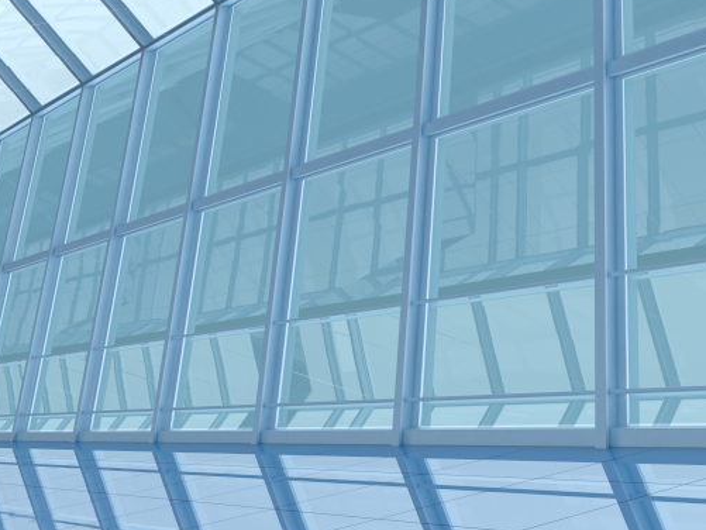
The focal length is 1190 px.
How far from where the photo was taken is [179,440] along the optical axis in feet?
39.5

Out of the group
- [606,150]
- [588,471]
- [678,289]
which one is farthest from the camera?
[678,289]

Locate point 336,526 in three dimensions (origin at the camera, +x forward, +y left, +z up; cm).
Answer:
(605, 9, -115)

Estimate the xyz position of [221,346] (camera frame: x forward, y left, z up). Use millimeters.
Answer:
(36825, 3855, -2245)

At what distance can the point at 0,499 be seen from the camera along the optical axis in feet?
30.1

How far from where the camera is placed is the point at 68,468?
10.9 meters

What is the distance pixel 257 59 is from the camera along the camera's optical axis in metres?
42.1

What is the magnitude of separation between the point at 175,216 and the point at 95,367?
2.18 m

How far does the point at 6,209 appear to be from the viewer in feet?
120

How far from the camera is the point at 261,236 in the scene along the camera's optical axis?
39286 mm

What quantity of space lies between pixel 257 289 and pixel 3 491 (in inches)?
1136

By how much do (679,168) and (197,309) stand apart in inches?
1038

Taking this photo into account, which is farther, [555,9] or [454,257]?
[555,9]

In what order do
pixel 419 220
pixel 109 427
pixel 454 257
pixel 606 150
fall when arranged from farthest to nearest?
pixel 454 257 > pixel 109 427 > pixel 419 220 > pixel 606 150

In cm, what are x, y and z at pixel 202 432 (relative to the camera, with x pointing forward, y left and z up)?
(1170, 139, -146)

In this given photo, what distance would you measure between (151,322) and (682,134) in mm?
28840

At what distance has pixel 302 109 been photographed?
37.4ft

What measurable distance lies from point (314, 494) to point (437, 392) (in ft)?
123

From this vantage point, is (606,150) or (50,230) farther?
(50,230)

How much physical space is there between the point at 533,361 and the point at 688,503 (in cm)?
4315

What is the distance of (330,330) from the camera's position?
40820mm

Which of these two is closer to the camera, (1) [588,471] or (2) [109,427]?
(1) [588,471]

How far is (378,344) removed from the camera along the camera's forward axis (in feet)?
140
